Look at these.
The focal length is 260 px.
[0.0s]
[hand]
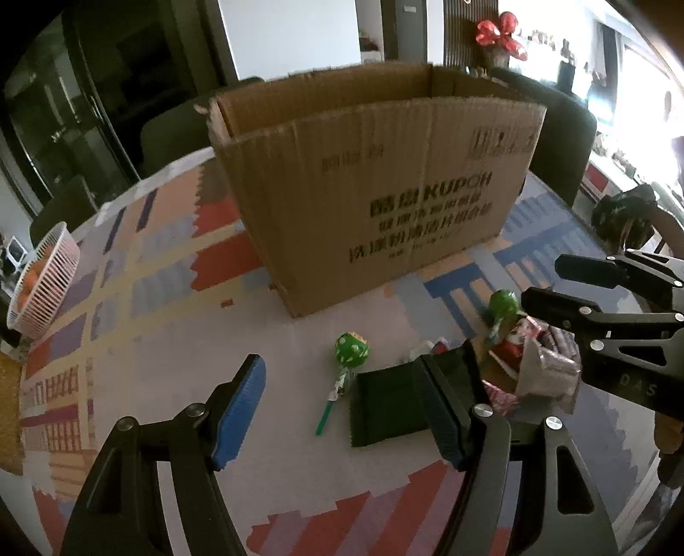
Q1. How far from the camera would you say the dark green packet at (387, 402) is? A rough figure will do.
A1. roughly 15 cm

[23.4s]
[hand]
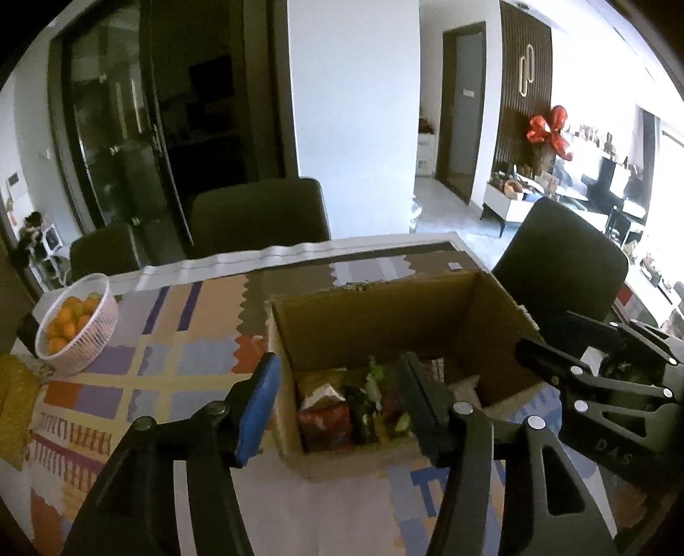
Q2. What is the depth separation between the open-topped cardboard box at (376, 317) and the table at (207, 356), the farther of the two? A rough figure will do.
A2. roughly 9 cm

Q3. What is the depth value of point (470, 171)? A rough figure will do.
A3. roughly 260 cm

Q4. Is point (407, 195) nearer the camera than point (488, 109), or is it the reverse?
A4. point (407, 195)

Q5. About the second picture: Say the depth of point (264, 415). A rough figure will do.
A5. roughly 9 cm

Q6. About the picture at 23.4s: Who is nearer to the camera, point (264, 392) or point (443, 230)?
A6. point (264, 392)

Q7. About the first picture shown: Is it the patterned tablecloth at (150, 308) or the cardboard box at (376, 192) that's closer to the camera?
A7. the cardboard box

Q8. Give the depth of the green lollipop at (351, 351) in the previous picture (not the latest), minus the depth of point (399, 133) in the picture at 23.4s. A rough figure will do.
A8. -93 cm

